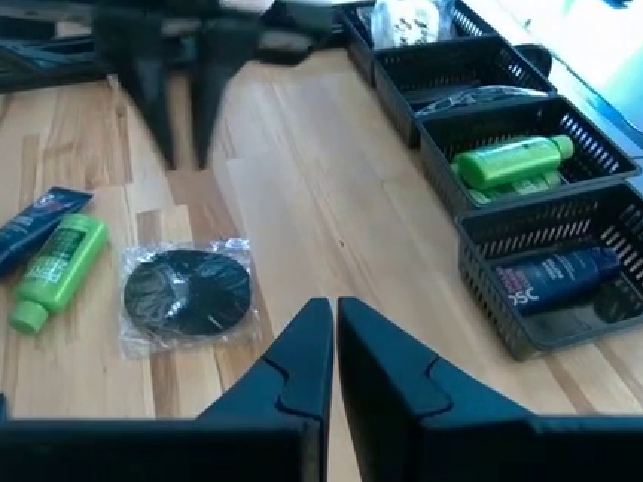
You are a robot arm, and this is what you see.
Weighing point <515, 319> against point <369, 116> for camera distance, the nearer is point <515, 319>.
Weighing point <88, 188> against point <26, 243> for camera distance, the nearer is point <26, 243>.
Weighing point <606, 203> against point <286, 457> for camera distance, the nearer is point <286, 457>.
Looking through the camera, point <546, 207> is about 382 millimeters away.
